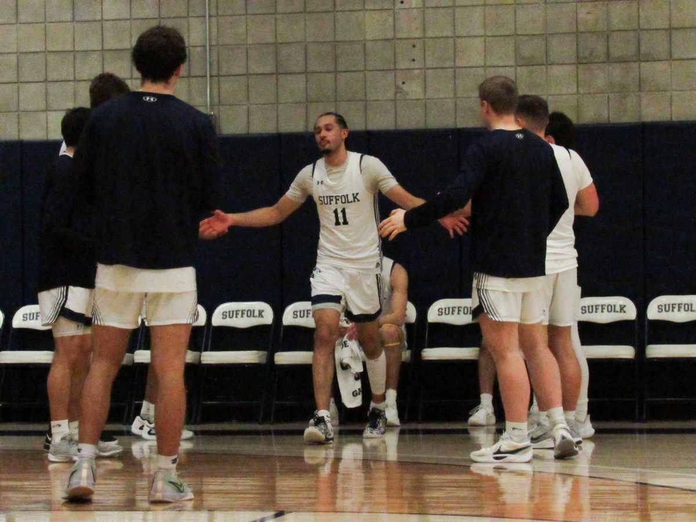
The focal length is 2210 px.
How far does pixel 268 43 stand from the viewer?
56.8 feet

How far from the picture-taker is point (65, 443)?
11055mm

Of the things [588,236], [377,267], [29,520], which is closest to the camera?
[29,520]

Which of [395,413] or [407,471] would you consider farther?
[395,413]

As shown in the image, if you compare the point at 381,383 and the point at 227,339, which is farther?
the point at 227,339

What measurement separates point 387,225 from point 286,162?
669cm

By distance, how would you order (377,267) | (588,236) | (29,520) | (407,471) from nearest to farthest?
(29,520) < (407,471) < (377,267) < (588,236)

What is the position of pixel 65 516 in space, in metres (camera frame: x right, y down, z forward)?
(-0.95, 0.86, 7.44)

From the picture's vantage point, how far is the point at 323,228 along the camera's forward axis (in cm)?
1393

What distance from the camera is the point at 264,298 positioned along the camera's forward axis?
16969mm

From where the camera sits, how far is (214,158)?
8.23 meters

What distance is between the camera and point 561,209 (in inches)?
420

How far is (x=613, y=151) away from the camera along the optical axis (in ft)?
53.3

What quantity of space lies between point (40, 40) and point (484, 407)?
4.99 m

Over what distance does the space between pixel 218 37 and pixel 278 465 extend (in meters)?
7.32

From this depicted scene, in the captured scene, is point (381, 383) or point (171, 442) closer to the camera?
point (171, 442)

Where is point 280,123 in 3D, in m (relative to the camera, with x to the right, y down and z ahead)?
(-0.53, -1.08, 17.30)

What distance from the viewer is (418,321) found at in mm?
16687

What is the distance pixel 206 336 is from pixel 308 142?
1679 mm

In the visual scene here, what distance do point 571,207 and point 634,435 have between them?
2.28 metres

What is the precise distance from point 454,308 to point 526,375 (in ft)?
19.5

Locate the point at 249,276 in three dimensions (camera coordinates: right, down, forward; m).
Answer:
(-0.76, 0.12, 16.98)

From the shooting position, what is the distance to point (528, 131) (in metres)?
10.6
